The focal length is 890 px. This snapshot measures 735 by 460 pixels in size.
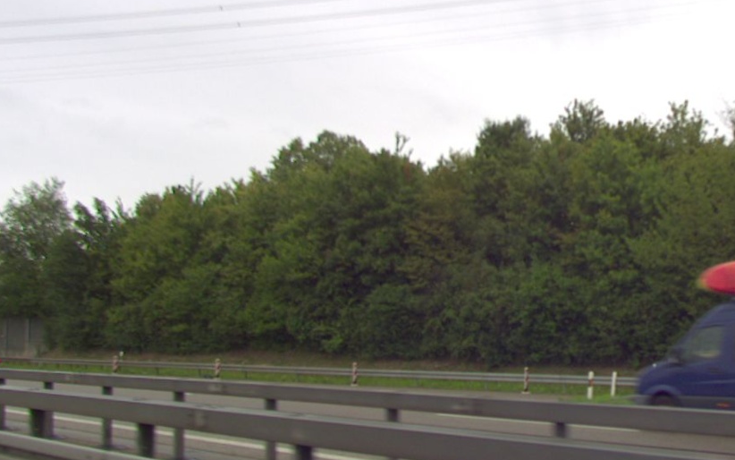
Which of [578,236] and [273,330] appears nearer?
[578,236]

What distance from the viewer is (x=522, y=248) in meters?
44.2

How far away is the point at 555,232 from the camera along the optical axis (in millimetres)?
45960

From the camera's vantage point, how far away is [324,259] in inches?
2072

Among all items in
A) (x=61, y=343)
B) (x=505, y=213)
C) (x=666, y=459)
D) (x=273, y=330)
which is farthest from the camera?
(x=61, y=343)

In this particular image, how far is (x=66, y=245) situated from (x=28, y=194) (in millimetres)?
12560

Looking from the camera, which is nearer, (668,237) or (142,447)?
(142,447)

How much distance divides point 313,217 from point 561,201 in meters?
15.6

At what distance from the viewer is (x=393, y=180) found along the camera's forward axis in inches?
2053

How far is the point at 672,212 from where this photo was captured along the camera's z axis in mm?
37360

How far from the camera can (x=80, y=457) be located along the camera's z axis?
12.2m

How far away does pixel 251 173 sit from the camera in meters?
73.5

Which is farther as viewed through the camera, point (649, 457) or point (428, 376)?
point (428, 376)

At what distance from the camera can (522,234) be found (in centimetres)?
4488

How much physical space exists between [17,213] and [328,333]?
3974cm

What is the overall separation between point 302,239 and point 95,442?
40021 mm

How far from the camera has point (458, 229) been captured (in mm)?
49656

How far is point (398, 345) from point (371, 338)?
158cm

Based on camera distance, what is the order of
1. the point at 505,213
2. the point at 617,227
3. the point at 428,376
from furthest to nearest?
the point at 505,213 > the point at 428,376 > the point at 617,227

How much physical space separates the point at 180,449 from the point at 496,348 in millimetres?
33769

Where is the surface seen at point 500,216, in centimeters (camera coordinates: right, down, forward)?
(745, -80, 4985)

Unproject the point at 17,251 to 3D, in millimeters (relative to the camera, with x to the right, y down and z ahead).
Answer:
(-27713, 1923, 78247)

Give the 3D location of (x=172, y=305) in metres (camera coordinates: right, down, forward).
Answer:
(-12.35, 4.87, 60.64)
